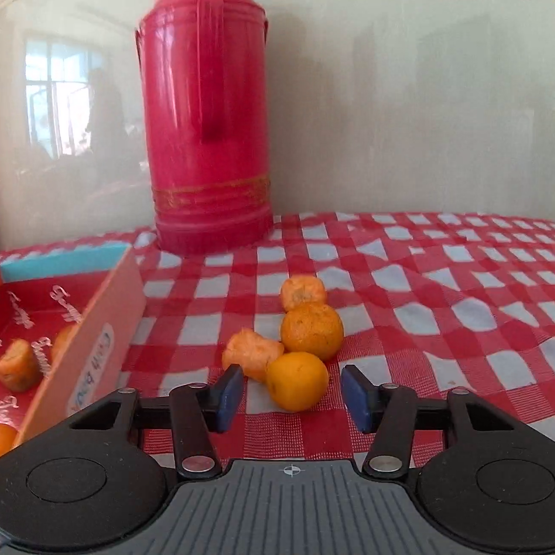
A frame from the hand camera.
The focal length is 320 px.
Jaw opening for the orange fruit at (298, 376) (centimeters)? 3.1cm
